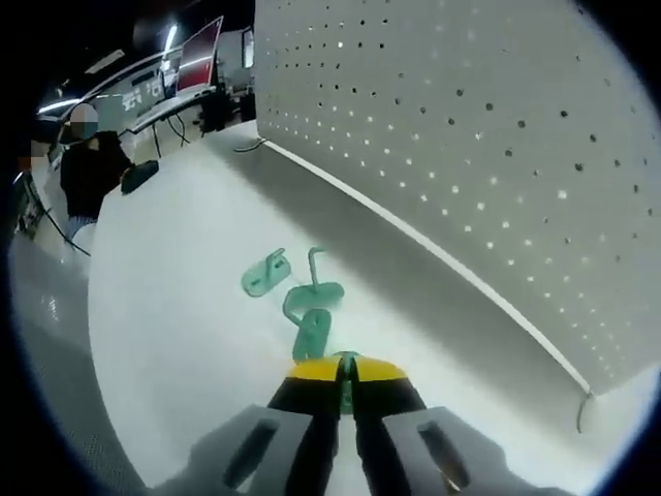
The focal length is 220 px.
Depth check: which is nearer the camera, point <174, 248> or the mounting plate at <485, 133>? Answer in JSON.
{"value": "mounting plate at <485, 133>"}

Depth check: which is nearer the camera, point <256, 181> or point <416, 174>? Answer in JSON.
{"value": "point <416, 174>"}

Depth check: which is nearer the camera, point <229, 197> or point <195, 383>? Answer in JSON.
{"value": "point <195, 383>"}

